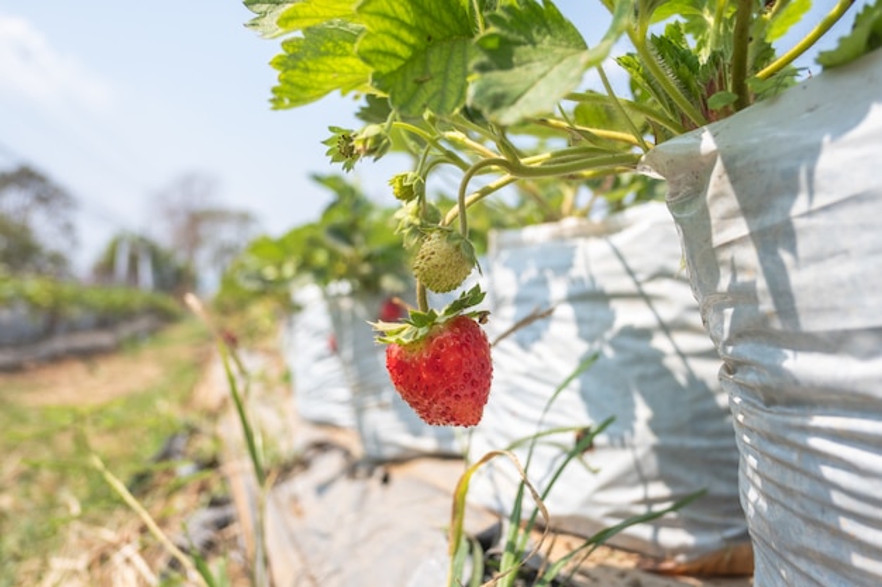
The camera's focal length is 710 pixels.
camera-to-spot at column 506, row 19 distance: 17cm
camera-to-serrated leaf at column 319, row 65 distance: 21cm
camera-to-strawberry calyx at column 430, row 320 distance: 22cm
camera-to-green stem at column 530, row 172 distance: 21cm
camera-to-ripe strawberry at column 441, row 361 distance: 22cm
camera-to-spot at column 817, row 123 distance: 17cm
